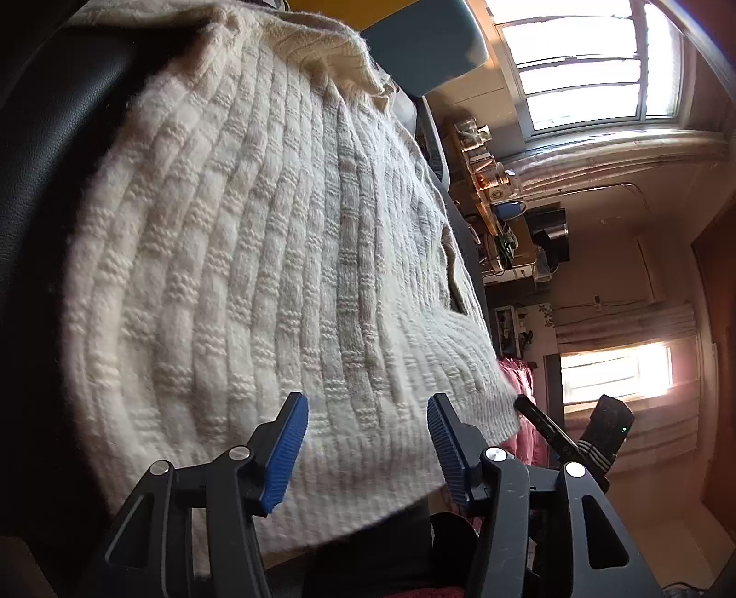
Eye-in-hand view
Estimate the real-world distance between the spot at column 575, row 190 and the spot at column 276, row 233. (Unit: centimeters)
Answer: 212.1 centimeters
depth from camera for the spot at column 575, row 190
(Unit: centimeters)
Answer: 139.6 centimeters
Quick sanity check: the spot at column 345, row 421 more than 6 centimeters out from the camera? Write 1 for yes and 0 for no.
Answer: 1
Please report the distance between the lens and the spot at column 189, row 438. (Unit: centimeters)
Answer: 9.1 centimeters
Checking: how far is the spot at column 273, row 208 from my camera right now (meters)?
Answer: 0.143 meters
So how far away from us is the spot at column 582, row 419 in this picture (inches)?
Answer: 86.8 inches
